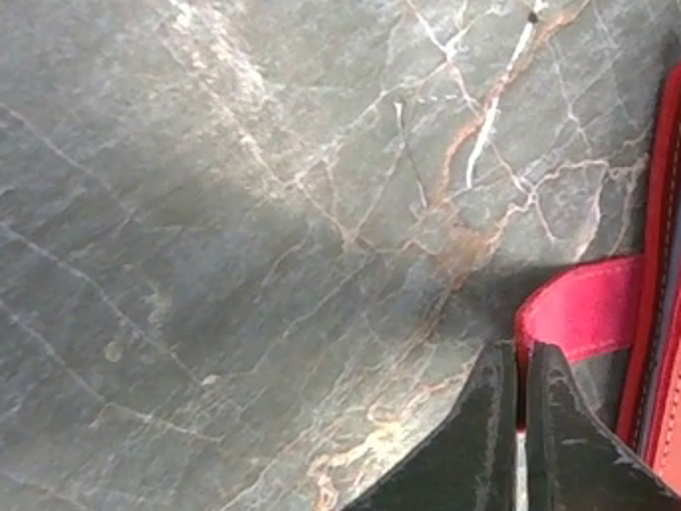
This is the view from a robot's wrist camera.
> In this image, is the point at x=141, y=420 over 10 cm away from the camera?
Yes.
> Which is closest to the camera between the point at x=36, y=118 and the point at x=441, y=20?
The point at x=36, y=118.
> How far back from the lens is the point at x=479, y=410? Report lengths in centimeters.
Roughly 10.9 cm.
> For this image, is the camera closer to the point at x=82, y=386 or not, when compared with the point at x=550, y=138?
Yes.
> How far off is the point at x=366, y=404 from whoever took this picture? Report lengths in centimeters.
Roughly 15.6 cm.
